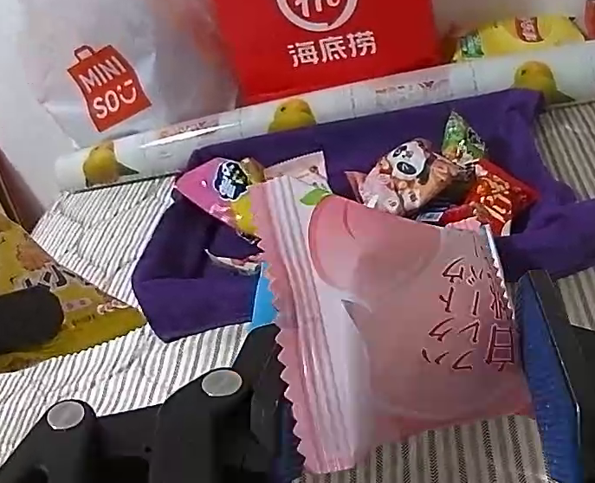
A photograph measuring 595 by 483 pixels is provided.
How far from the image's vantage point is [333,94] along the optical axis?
52.6 centimetres

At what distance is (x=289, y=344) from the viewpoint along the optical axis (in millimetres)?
86

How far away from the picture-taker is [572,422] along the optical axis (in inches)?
2.72

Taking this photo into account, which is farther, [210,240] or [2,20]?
[2,20]

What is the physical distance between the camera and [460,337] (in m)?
0.093

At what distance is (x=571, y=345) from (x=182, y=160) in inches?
21.51

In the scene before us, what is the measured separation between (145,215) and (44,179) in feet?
1.512

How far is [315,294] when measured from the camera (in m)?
0.088

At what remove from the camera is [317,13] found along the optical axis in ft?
1.680

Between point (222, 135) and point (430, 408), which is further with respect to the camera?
point (222, 135)

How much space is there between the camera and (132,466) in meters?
0.078

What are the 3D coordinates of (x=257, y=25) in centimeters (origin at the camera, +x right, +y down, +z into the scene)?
(-4.9, -22.5, 53.6)

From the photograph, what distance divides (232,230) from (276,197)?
40.8 centimetres

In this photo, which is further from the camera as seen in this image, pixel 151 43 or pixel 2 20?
pixel 2 20

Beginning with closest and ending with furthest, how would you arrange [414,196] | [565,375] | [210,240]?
[565,375], [414,196], [210,240]

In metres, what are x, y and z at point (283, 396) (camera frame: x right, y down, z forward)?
(-0.003, 0.025, 0.083)

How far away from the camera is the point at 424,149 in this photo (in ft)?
1.360

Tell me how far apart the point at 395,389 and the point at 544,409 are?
26 millimetres

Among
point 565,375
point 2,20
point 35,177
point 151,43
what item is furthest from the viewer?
point 35,177

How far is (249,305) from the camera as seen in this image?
1.331 ft

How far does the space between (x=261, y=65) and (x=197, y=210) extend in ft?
0.613

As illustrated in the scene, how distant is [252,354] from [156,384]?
0.333 metres

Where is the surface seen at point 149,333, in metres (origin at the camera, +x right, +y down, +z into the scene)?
(-0.129, 0.081, 0.442)
